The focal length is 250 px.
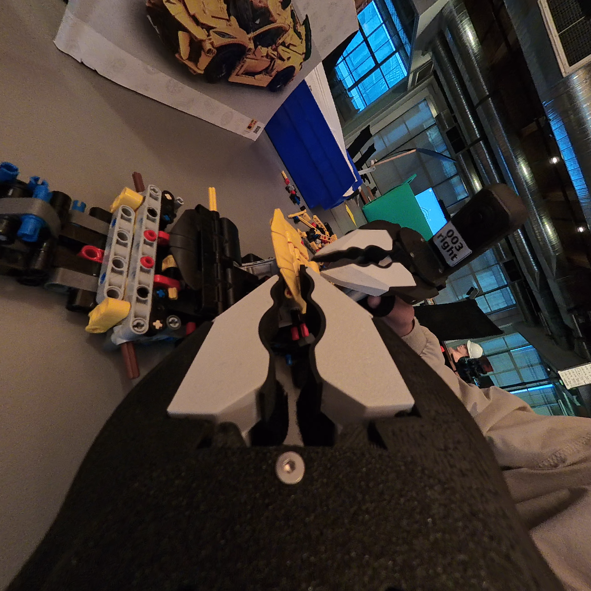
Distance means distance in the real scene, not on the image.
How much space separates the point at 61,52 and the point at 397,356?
0.270 metres

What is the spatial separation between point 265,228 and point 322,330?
235mm

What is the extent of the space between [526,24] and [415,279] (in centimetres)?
403.5

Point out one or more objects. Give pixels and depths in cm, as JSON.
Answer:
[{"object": "blue bin", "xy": [307, 160], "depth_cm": 46.1}, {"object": "grey table", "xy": [64, 128], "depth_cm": 14.2}, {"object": "yellow panel assembly", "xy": [287, 246], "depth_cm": 14.7}]

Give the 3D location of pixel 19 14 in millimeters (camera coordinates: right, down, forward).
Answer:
(-165, -168, 148)

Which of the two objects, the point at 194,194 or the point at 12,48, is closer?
the point at 12,48

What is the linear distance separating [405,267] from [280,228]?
0.145m

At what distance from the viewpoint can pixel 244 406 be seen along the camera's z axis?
0.066m

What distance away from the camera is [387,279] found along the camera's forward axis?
21.5 centimetres

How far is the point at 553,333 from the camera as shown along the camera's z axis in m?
4.923

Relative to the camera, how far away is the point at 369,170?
4.885 ft

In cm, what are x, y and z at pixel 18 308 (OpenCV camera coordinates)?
(-10.8, 0.5, 9.7)

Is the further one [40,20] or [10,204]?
[40,20]

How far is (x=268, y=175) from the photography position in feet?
1.270

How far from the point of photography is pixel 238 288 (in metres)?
0.135

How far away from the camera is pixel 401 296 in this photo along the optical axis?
0.726ft

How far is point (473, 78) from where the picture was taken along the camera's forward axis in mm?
4164

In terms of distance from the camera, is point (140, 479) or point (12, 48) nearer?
point (140, 479)
